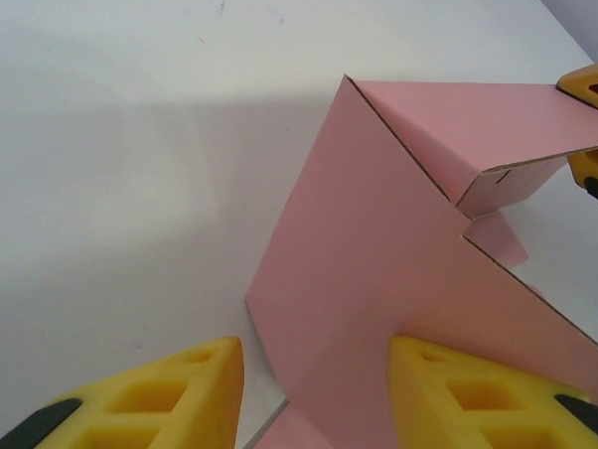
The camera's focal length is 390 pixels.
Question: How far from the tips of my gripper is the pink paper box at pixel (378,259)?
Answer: About 2.7 cm.

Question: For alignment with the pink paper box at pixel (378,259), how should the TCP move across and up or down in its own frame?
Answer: Right 1.3 cm / up 2.2 cm.

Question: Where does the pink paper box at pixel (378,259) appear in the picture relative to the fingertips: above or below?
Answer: Above.

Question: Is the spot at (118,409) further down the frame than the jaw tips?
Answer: Yes.

